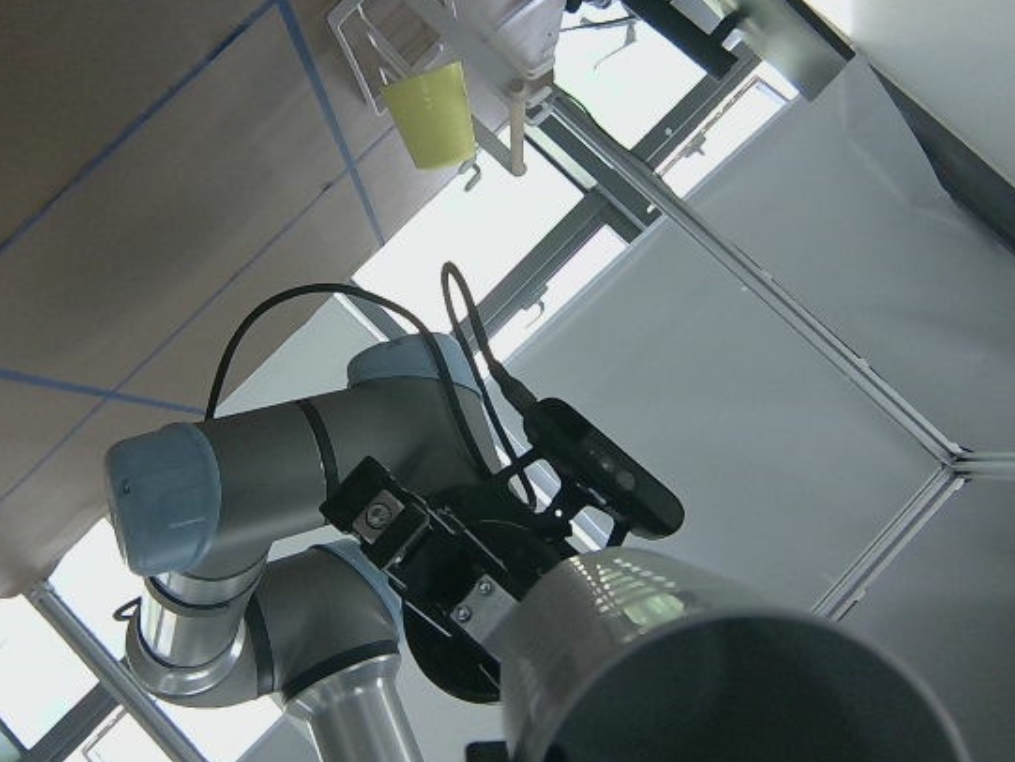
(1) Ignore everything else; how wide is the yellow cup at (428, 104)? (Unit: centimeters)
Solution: 6.4 centimeters
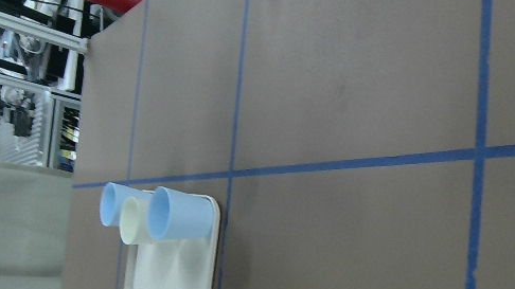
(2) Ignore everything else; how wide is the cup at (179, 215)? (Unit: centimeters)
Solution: 6.5 centimeters
